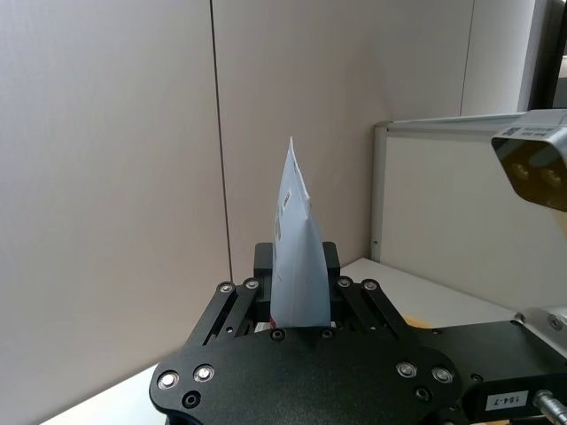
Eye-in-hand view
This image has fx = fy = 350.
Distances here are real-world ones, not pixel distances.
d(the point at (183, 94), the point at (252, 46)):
15 centimetres
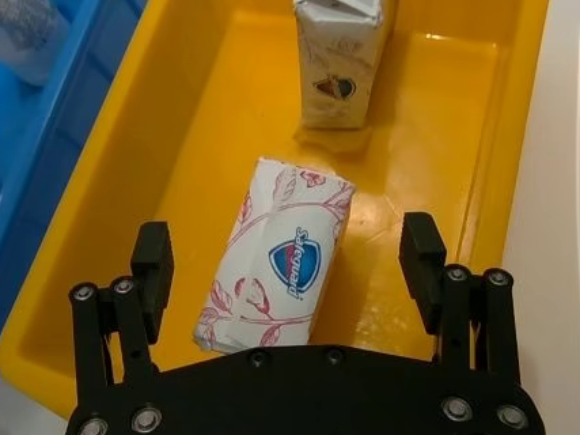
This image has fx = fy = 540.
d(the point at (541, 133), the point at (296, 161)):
13 centimetres
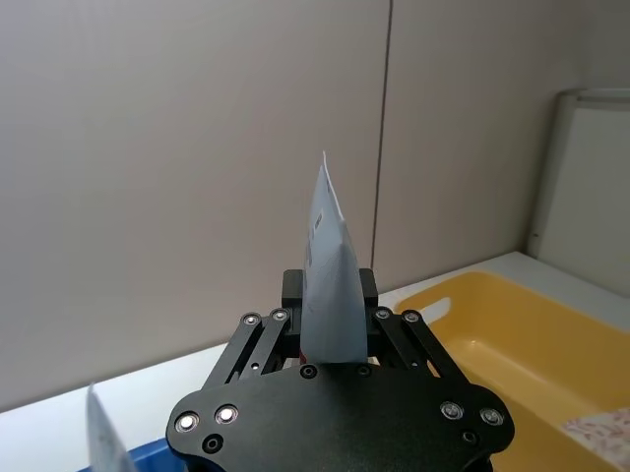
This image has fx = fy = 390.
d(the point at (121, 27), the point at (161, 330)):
37 centimetres
